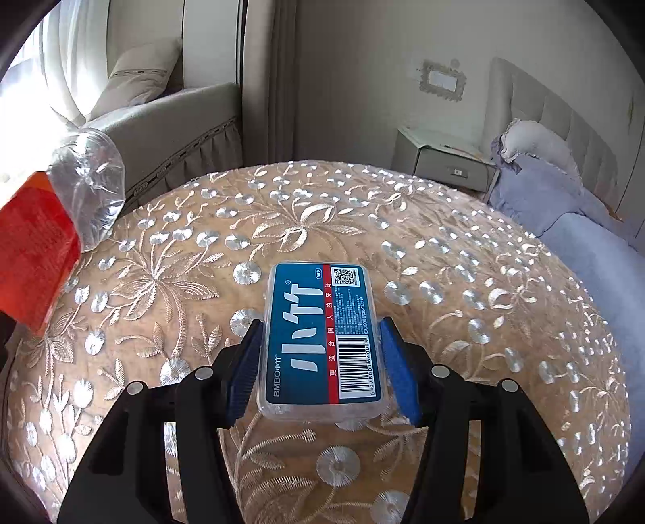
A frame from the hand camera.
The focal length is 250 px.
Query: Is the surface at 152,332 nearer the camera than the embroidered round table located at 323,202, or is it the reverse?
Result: The nearer one is the surface at 152,332.
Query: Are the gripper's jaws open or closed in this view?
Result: The gripper's jaws are open.
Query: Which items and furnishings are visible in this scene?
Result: The view includes a labelled plastic box, a clear container with a red label, a surface with an embroidered covering, an armchair with a cushion, a bedside cabinet, a bed with a pillow, a small wall frame, curtains and a black gripper with blue pads.
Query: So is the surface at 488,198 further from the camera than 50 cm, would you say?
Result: Yep
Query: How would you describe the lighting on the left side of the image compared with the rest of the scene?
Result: The upper left is very bright and overexposed, while the rest of the room is more softly lit.
